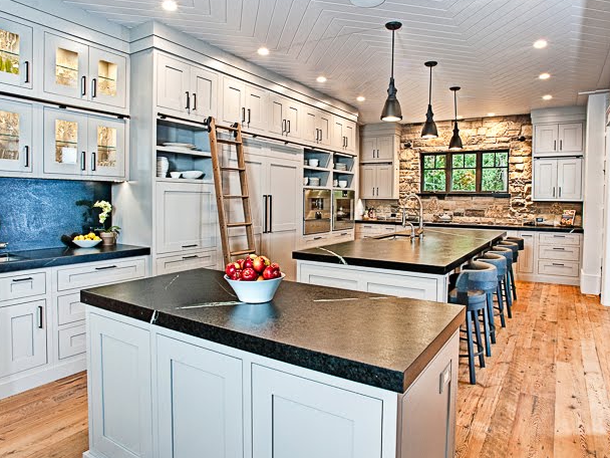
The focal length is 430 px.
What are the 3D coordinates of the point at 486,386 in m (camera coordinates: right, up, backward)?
(1.32, -1.13, -3.16)

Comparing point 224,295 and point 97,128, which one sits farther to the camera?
point 97,128

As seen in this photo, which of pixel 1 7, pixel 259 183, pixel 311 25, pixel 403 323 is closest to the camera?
pixel 403 323

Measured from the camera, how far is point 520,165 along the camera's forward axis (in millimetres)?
7154

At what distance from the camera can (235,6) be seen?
330cm

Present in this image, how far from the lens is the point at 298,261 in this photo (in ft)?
11.9

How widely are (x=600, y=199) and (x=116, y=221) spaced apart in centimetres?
593

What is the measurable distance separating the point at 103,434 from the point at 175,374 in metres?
0.67

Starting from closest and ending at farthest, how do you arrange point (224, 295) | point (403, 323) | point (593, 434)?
point (403, 323), point (224, 295), point (593, 434)

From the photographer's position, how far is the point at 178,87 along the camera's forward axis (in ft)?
13.0

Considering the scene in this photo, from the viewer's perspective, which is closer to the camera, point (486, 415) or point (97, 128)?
point (486, 415)

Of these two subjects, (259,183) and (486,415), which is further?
(259,183)

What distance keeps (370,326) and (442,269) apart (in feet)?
5.01

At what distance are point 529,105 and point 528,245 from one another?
2.19 meters

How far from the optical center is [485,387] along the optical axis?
10.3 ft

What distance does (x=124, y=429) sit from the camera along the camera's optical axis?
1979 millimetres

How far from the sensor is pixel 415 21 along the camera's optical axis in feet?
11.3

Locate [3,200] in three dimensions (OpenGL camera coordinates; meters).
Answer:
(-2.36, 0.23, -3.46)

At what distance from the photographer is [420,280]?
9.98 feet

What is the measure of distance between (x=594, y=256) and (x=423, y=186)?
9.98 ft

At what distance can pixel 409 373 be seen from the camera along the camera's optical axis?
47.3 inches

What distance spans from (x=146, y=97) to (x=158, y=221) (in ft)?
3.57

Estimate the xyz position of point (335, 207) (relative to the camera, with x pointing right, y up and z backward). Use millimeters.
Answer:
(485, 348, -6662)
